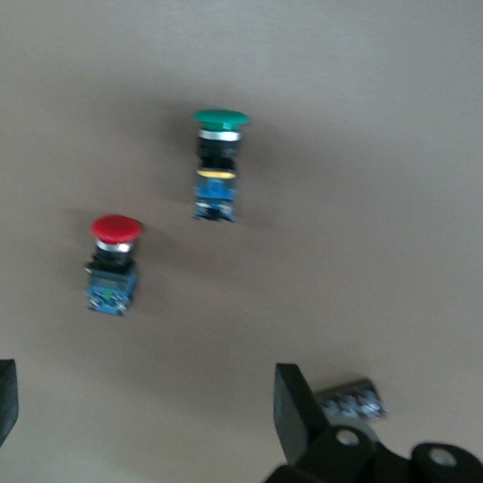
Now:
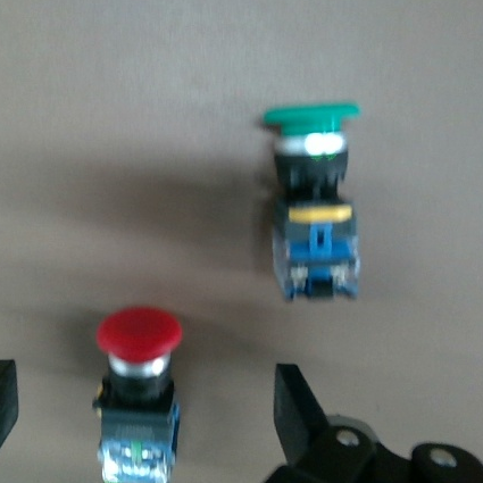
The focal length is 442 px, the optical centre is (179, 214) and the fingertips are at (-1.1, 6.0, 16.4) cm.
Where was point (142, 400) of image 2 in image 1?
[113, 265]
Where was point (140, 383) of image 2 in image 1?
[113, 256]
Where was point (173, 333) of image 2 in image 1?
[134, 230]
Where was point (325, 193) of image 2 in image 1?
[221, 162]
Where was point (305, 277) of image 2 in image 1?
[204, 206]
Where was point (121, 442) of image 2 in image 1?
[99, 288]
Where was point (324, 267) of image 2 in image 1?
[215, 202]
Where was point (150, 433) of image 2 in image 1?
[116, 285]
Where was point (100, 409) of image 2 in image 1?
[89, 269]
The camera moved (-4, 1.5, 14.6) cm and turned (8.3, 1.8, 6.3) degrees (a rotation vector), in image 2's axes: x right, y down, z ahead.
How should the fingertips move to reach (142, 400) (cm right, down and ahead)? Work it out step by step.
Same point in image 1: (113, 265)
Lens distortion: small
Corrected for the turn = (113, 265) rotated by (-8.3, -1.8, -6.3) degrees = (106, 340)
Disparity in y = 340 - 400 = -60 px
Pixels from centre = 340 - 214 = 126 px
Depth = (focal length * move down - pixels from centre * move ahead) / disparity = (442 * 1.5 - 126 * 14.6) / (-60) = (663 - 1839.6) / (-60) = -1176.6 / (-60) = 19.6 cm
Right of the camera = (x - centre x) * depth / focal length = (142 - 179) * 19.6 / 442 = -1.6 cm
Down from the camera = (y - centre y) * depth / focal length = (400 - 214) * 19.6 / 442 = 8.2 cm
Offset = (right, down, depth) - fingertips = (-1.6, 8.2, 19.6) - (-1.1, 6.0, 16.4) = (-0.5, 2.2, 3.2) cm
Between the fingers? no
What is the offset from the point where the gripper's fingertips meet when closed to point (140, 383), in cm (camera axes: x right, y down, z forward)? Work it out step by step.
Same point in image 1: (113, 256)
Lens distortion: small
Corrected for the turn = (113, 256) rotated by (-8.3, -1.8, -6.3) degrees = (106, 330)
Disparity in y = 330 - 383 = -53 px
Pixels from centre = 330 - 214 = 116 px
Depth = (focal length * move down - pixels from centre * move ahead) / disparity = (442 * 1.5 - 116 * 14.6) / (-53) = (663 - 1693.6) / (-53) = -1030.6 / (-53) = 19.4 cm
Right of the camera = (x - centre x) * depth / focal length = (140 - 179) * 19.4 / 442 = -1.7 cm
Down from the camera = (y - centre y) * depth / focal length = (383 - 214) * 19.4 / 442 = 7.4 cm
Offset = (right, down, depth) - fingertips = (-1.7, 7.4, 19.4) - (-1.1, 6.0, 16.4) = (-0.6, 1.4, 3.0) cm
Between the fingers? no
